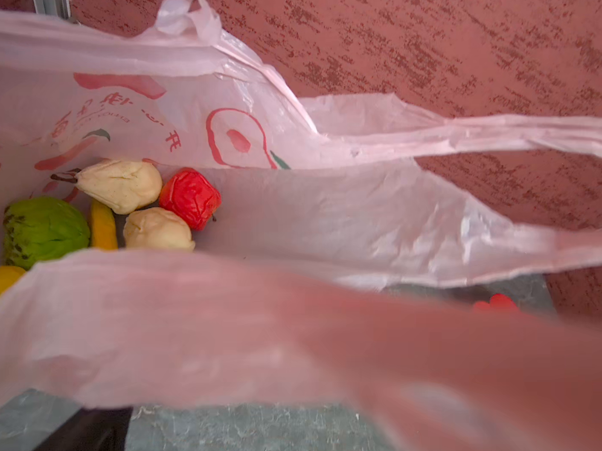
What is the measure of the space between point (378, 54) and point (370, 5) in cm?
6.7

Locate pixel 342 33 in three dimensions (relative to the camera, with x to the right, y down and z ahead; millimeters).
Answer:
(60, -273, 446)

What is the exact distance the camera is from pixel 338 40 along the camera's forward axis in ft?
1.486

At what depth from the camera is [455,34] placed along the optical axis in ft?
1.439

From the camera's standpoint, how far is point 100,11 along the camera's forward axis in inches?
17.34

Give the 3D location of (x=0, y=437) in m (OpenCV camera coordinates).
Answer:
(-0.245, 0.162, 0.211)

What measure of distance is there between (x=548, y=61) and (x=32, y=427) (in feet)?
2.436

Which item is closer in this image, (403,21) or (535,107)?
(403,21)

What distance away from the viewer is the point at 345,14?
1.395 feet

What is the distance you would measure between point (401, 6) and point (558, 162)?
436 mm

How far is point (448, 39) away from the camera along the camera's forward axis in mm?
444

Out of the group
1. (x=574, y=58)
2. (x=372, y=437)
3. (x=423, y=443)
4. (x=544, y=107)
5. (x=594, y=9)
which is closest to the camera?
(x=423, y=443)

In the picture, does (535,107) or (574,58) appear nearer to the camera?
(574,58)

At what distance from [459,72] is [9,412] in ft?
2.201

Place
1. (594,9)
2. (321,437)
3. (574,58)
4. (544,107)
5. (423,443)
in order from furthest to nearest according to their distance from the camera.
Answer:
(544,107) > (574,58) > (594,9) > (321,437) > (423,443)

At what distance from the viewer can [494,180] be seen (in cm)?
65.5

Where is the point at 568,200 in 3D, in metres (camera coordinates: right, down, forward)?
(0.576, -0.050, 0.685)

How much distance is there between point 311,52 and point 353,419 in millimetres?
504

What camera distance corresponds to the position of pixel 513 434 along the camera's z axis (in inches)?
3.91

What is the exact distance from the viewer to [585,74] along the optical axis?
18.55 inches

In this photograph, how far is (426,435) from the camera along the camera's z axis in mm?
91

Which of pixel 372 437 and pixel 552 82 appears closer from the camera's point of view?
pixel 372 437

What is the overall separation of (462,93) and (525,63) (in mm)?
83
